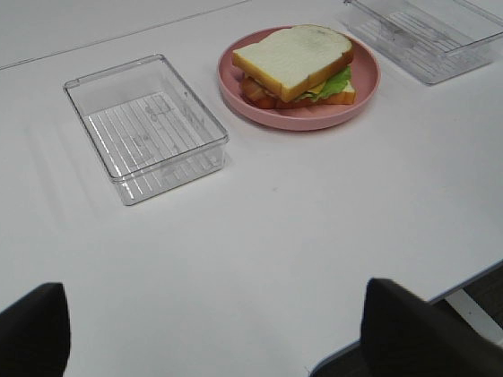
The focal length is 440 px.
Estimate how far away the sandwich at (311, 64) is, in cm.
54.6
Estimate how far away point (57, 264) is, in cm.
42.8
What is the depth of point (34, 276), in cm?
42.0
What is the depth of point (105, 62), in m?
0.659
